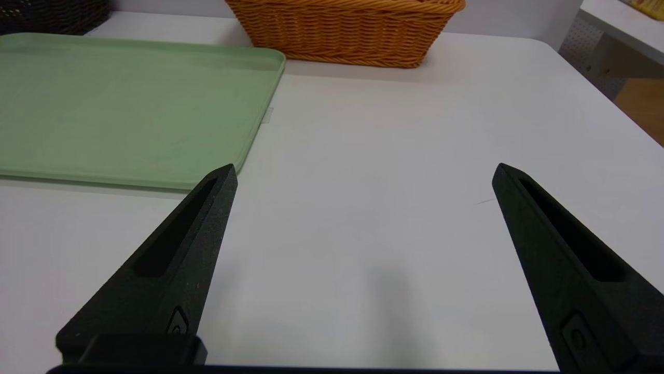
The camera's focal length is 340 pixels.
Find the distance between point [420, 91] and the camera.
approximately 0.398 metres
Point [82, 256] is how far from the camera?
approximately 0.214 metres
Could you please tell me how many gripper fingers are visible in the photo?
Two gripper fingers
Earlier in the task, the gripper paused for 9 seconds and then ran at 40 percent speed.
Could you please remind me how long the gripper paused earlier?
9 seconds
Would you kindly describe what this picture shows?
Two dark gripper fingers reach over a white tabletop with a flat green tray on the left and woven baskets along the back.
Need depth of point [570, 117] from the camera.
approximately 0.372 metres
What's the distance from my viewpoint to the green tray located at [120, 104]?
approximately 0.346 metres
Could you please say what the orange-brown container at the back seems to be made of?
It seems to be made of woven wicker or a wicker-like material.
